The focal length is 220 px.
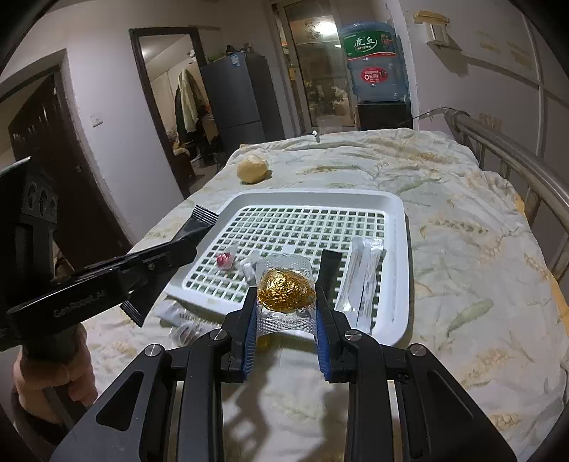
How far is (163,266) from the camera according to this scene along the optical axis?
0.13 metres

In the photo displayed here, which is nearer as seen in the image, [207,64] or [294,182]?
[294,182]

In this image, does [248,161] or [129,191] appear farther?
[129,191]

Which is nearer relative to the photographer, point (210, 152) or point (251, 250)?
point (251, 250)

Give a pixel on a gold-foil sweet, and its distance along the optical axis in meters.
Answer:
(286, 290), 0.102 meters

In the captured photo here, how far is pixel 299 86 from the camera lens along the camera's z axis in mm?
2191

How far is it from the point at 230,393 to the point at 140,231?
162.8 cm

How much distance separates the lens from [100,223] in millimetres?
1299

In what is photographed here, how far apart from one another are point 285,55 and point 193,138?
2.06 metres

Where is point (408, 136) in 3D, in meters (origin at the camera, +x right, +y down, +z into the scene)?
(0.363, -0.289, 0.503)

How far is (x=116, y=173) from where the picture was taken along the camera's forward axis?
1159 millimetres

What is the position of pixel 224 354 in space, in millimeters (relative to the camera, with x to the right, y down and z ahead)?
(-22, 44, 72)

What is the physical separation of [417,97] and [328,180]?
56.2 centimetres

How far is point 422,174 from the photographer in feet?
1.37

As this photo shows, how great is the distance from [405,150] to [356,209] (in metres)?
0.31

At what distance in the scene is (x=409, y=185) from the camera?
0.40 metres

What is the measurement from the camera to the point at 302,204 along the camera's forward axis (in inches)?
15.17

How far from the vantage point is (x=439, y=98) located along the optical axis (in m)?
0.52
